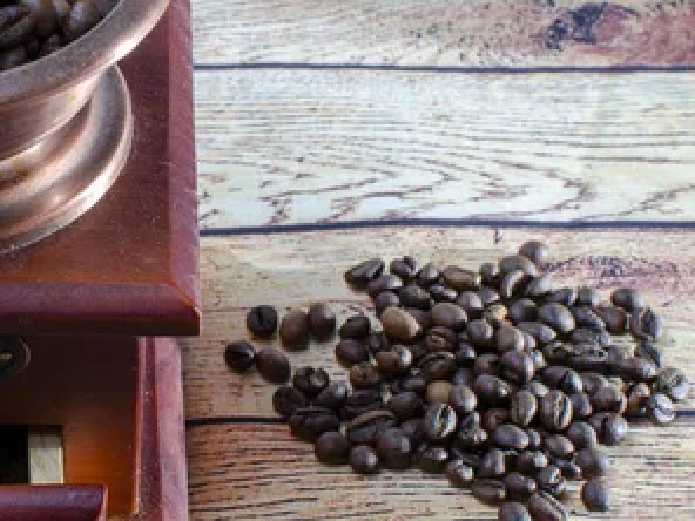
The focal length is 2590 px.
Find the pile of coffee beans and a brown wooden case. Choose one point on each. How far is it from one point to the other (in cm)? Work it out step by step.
Pile of coffee beans: at (475, 379), depth ≈ 72.0 cm
Brown wooden case: at (19, 296), depth ≈ 61.3 cm
Difference in the image plane ≈ 12.7 cm
Depth difference = 72.0 − 61.3 = 10.7 cm
Straight-line distance = √(difference in the image plane² + depth difference²) = √(12.7² + 10.7²) = 16.6 cm
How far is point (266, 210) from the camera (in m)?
0.799
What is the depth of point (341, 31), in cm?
87.3
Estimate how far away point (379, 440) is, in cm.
71.5
